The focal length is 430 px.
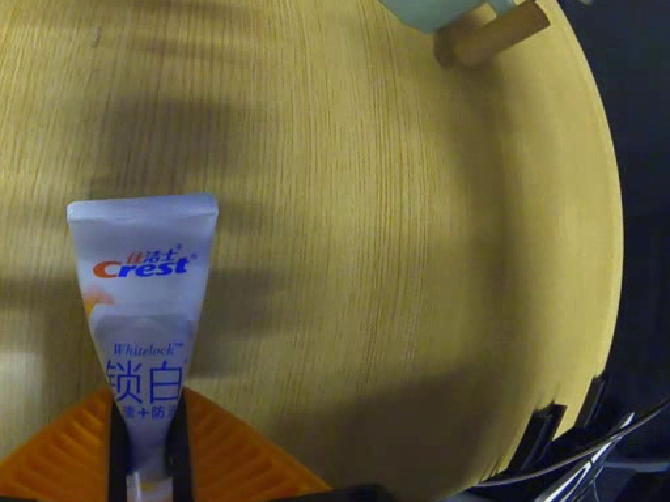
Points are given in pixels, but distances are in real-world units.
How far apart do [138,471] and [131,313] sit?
0.051 meters

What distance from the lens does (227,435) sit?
9.7cm

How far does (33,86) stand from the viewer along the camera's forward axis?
12.1 cm

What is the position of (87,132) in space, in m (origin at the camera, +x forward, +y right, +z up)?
(0.134, -0.093, 0.053)

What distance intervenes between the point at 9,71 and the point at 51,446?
6.27 inches

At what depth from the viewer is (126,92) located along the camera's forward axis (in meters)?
0.143

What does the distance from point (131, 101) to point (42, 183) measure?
54 millimetres

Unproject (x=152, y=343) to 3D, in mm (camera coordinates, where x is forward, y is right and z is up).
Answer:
(96, -44, -27)

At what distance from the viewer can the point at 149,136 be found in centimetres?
14.8

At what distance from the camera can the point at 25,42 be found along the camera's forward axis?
11.7 centimetres

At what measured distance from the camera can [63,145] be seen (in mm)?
129

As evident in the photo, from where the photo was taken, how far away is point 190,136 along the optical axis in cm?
15.8

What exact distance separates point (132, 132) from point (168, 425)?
124mm

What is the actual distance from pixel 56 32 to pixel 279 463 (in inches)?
7.73

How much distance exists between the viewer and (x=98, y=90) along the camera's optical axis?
13.6cm

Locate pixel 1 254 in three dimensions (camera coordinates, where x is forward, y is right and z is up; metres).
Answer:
(0.115, -0.117, -0.004)

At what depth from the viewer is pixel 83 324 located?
13.2 cm

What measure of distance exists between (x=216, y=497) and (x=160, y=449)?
34 millimetres
